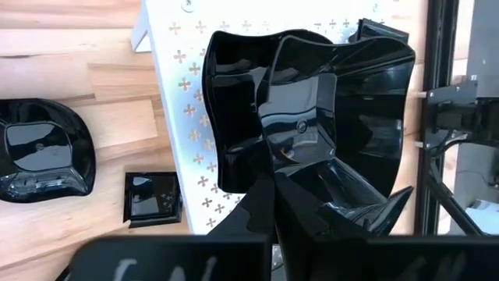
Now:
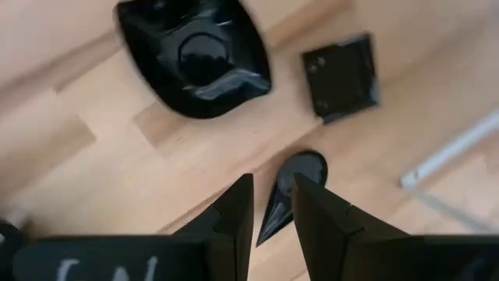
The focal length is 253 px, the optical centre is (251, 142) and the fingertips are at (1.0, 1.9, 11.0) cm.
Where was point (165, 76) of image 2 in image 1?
out of view
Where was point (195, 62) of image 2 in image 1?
[30, 151]
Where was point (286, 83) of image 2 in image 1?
[107, 190]
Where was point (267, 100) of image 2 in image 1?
[87, 197]
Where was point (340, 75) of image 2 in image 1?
[152, 194]
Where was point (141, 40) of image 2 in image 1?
out of view
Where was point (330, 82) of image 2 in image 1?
[143, 197]
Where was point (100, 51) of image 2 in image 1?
out of view
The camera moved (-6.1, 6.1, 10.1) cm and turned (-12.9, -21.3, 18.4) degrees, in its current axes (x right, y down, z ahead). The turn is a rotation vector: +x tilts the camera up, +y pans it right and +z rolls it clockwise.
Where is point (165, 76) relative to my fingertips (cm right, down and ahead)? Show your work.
Match in image 1: out of view, so can't triangulate
Depth by eye: about 17.7 cm
Right of the camera = (x - centre x) * depth / focal length = (165 - 251) * 17.7 / 253 = -6.0 cm
Down from the camera = (y - centre y) * depth / focal length = (76 - 142) * 17.7 / 253 = -4.6 cm
Offset = (right, down, depth) - fingertips = (-6.0, -4.6, 17.7) - (1.0, 1.9, 11.0) = (-7.0, -6.5, 6.7) cm
Between the fingers? no
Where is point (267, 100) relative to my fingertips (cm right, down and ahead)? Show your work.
Match in image 1: (87, 197)
Lens distortion: small
With the camera's turn undone = (87, 197) rotated by (12.9, 21.3, -18.4) degrees = (213, 163)
Disparity in y = 163 - 100 = 63 px
Pixels from centre = 163 - 142 = 21 px
Depth = (focal length * move down - pixels from centre * move ahead) / disparity = (253 * 6.1 - 21 * 10.1) / 63 = (1543.3 - 212.1) / 63 = 1331.2 / 63 = 21.1 cm
Right of the camera = (x - centre x) * depth / focal length = (267 - 251) * 21.1 / 253 = 1.3 cm
Down from the camera = (y - centre y) * depth / focal length = (100 - 142) * 21.1 / 253 = -3.5 cm
Offset = (right, down, depth) - fingertips = (1.3, -3.5, 21.1) - (1.0, 1.9, 11.0) = (0.3, -5.4, 10.1) cm
Between the fingers? no
